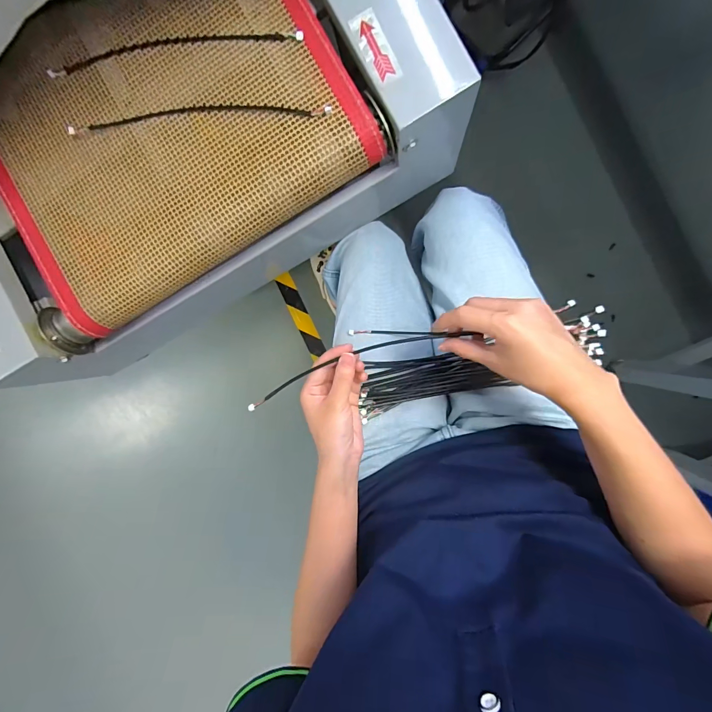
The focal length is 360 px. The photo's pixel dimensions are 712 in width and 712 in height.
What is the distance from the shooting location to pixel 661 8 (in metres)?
0.854

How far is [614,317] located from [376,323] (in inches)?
28.08

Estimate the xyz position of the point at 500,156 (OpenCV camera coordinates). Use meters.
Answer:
(0.386, -0.532, 0.973)

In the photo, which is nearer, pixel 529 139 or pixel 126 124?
pixel 126 124

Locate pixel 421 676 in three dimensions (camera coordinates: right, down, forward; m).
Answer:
(0.040, 0.195, 0.221)

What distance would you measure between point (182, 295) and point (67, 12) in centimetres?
30.5

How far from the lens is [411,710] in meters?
0.205

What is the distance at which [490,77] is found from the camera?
0.904m

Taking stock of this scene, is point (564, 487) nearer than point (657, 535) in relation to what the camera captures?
No

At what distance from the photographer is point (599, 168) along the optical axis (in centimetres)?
86.1

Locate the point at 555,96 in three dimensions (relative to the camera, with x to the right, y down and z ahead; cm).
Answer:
(47.8, -62.4, 87.5)

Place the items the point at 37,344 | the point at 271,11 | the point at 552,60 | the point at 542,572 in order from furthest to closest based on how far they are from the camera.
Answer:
the point at 552,60 → the point at 37,344 → the point at 271,11 → the point at 542,572

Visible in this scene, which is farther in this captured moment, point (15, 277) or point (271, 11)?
point (15, 277)

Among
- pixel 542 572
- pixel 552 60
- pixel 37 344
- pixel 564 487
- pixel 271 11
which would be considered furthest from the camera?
pixel 552 60

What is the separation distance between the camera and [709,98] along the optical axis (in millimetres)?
848

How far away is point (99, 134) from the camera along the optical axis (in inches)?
15.44

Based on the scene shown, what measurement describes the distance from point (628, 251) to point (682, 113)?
40.8 cm

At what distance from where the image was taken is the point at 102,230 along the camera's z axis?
0.404m

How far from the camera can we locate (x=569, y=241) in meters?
0.918

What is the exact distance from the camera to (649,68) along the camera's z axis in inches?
36.59

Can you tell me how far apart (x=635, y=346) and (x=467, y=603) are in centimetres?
84.4

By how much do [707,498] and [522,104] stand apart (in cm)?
96.2

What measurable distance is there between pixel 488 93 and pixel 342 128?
79.0 cm
